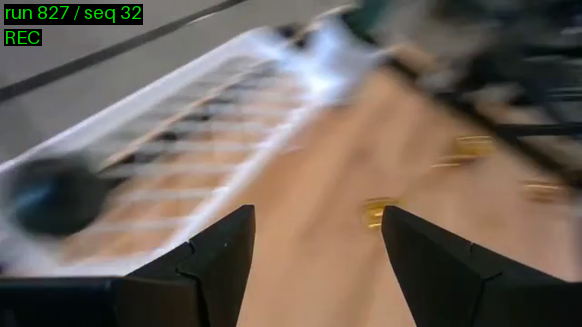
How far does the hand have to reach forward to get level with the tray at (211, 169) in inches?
12.6
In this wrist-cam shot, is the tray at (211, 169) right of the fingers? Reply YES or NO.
NO
